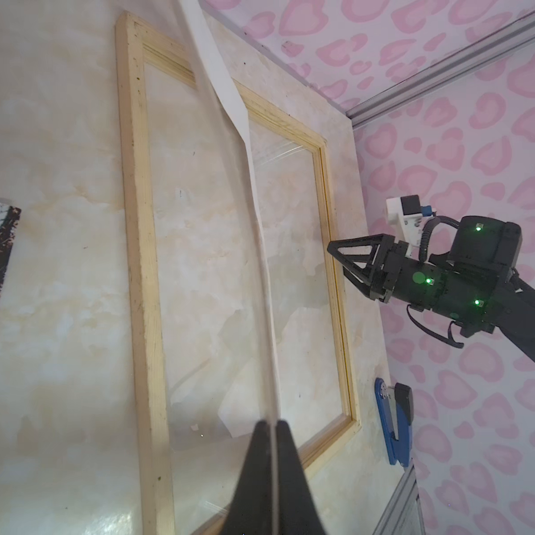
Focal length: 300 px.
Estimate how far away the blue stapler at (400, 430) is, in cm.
53.2
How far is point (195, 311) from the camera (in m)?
0.284
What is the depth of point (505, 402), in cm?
56.1
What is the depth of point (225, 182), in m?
0.336
